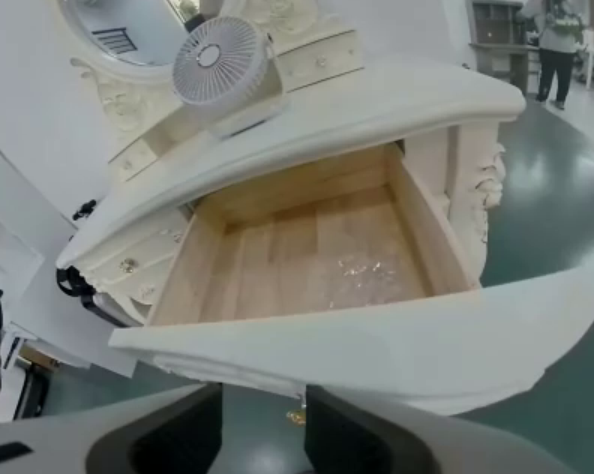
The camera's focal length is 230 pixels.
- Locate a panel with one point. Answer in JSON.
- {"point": [390, 344]}
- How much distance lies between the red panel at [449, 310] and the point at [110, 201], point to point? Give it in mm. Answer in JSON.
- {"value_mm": null}
